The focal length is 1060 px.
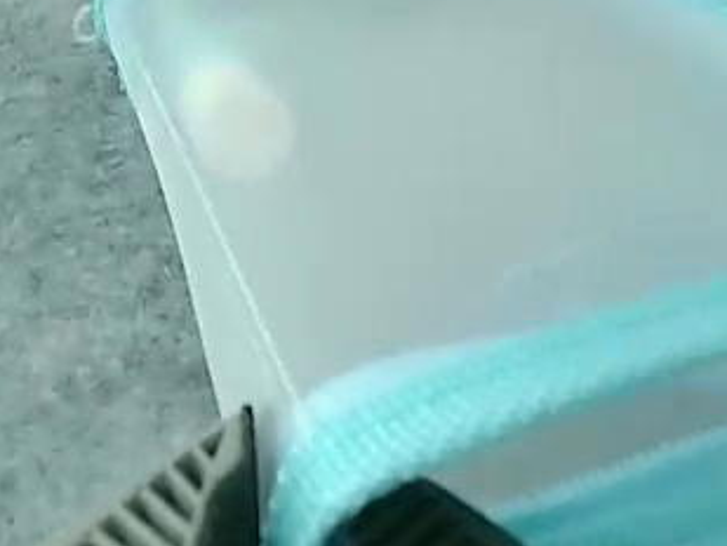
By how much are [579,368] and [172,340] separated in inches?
5.40

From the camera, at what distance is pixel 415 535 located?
0.110 metres

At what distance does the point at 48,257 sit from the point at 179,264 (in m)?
0.032

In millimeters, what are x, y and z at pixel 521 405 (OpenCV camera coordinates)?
(17, 14, 116)

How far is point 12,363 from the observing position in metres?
0.237

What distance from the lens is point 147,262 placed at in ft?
0.820

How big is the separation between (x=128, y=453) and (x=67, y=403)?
0.020 m

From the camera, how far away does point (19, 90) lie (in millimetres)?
286

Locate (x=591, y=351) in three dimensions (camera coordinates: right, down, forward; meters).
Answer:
(0.025, 0.009, 0.118)

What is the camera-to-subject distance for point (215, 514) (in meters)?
0.113

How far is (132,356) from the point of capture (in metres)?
0.235

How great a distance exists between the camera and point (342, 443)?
0.376 feet

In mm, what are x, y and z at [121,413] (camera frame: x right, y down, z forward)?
(-52, 30, 227)

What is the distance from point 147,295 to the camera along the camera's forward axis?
24.5 centimetres

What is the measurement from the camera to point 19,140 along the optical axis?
0.905 feet
